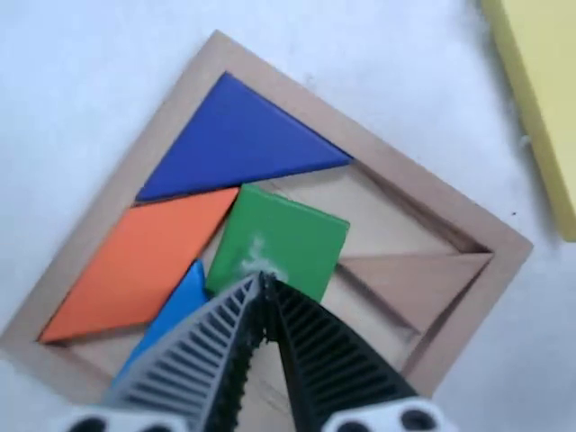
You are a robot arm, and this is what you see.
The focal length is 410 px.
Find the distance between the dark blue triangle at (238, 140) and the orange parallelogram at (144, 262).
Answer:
roughly 4.6 cm
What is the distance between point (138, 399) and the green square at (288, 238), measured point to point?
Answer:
roughly 5.7 cm
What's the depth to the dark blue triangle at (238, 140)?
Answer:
roughly 12.1 cm
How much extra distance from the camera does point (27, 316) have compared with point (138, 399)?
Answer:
roughly 3.9 cm
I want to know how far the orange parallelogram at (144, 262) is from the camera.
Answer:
roughly 12.1 cm
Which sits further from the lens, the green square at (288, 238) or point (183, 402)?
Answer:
the green square at (288, 238)
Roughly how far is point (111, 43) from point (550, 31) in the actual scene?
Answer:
roughly 13.1 cm
